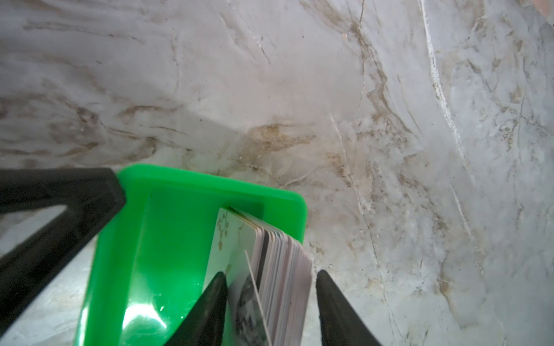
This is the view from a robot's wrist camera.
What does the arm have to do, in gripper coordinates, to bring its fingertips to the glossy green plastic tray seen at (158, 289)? Left 71 mm, down 25 mm, forward 13 mm.
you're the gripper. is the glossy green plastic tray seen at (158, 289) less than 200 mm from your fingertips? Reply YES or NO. YES.
